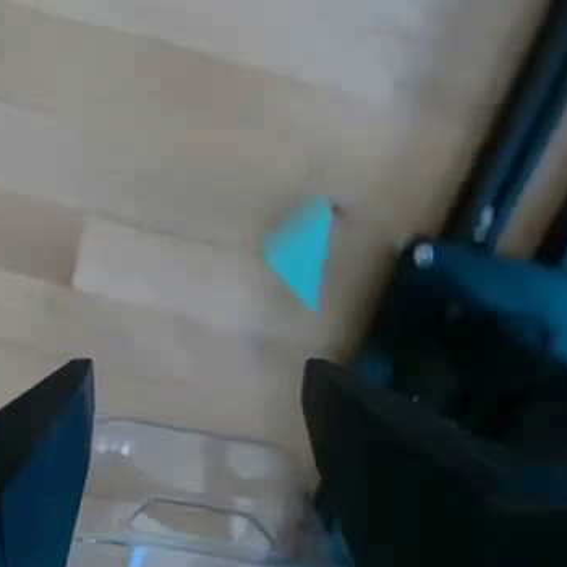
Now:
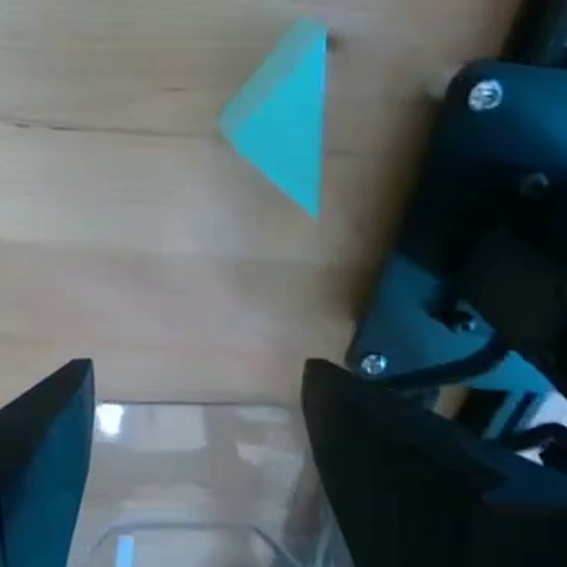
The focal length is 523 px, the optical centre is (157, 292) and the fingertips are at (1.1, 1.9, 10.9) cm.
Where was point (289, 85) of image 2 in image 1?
[307, 234]
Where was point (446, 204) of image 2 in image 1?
[398, 318]
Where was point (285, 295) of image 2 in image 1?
[289, 363]
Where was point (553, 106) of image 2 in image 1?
[466, 271]
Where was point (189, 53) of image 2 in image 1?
[250, 204]
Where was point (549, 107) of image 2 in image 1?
[464, 271]
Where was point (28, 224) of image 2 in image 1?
[128, 290]
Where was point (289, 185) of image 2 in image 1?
[301, 292]
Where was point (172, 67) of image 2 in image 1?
[238, 210]
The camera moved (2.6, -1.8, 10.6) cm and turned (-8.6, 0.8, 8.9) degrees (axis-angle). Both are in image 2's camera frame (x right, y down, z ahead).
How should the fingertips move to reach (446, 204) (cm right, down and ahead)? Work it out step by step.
Match in image 1: (398, 318)
Lens distortion: small
Corrected for the turn = (398, 318) rotated by (8.6, -0.8, -8.9) degrees = (386, 202)
Shift in x = 386 − 446 = -60 px
Pixels from centre = 386 − 157 = 229 px
Depth = (focal length × move right − pixels from centre × move ahead) ÷ shift = (523 × 2.6 − 229 × 10.6) ÷ (-60) = (1359.8 − 2427.4) ÷ (-60) = -1067.6 ÷ (-60) = 17.8 cm
Right of the camera = (x − centre x) × depth ÷ focal length = (446 − 157) × 17.8 ÷ 523 = 9.8 cm
Down from the camera = (y − centre y) × depth ÷ focal length = (204 − 292) × 17.8 ÷ 523 = -3.0 cm
Offset = (right, down, depth) − fingertips = (9.8, -3.0, 17.8) − (1.1, 1.9, 10.9) = (8.7, -4.9, 6.9) cm
Would the fingertips close on that exact spot? no
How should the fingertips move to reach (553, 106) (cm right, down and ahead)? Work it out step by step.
Match in image 1: (466, 271)
Lens distortion: small
Corrected for the turn = (466, 271) rotated by (8.6, -0.8, -8.9) degrees = (450, 144)
Shift in x = 450 − 553 = -103 px
Pixels from centre = 450 − 157 = 293 px
Depth = (focal length × move right − pixels from centre × move ahead) ÷ shift = (523 × 2.6 − 293 × 10.6) ÷ (-103) = (1359.8 − 3105.8) ÷ (-103) = -1746 ÷ (-103) = 17.0 cm
Right of the camera ≈ 13.1 cm
Down from the camera ≈ -6.1 cm
Offset = (right, down, depth) − fingertips = (13.1, -6.1, 17.0) − (1.1, 1.9, 10.9) = (12.0, -8.0, 6.1) cm
Would the fingertips close on that exact spot? no
